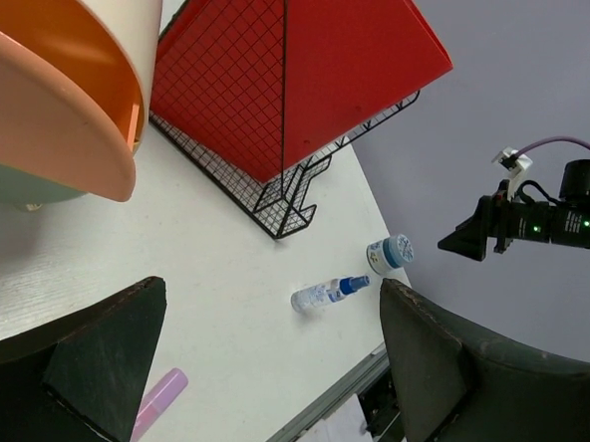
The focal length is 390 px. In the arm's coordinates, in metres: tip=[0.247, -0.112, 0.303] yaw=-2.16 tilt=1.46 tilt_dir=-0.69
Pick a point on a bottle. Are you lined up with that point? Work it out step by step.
Bottle: at (317, 296)
Where the gripper would land, going straight down: (37, 385)
Error right in the picture ~ 0.306 m
Error up in the picture ~ 0.159 m
Picture right, in the arm's axes = (cos(yaw), sin(yaw)) = (cos(-2.16), sin(-2.16)) = (-0.556, -0.831)
Picture up, in the arm's axes = (-sin(yaw), cos(yaw)) = (0.831, -0.556)
Move = error right * picture right + error up * picture up = 0.306 * (-0.556, -0.831) + 0.159 * (0.831, -0.556) = (-0.038, -0.343) m
Target = tip + move = (0.247, -0.112) + (-0.038, -0.343) = (0.209, -0.455) m
Distance to move = sqrt((-0.038)**2 + (-0.343)**2) = 0.345 m
Lined up (within 0.02 m)? 0.345 >= 0.02, so no
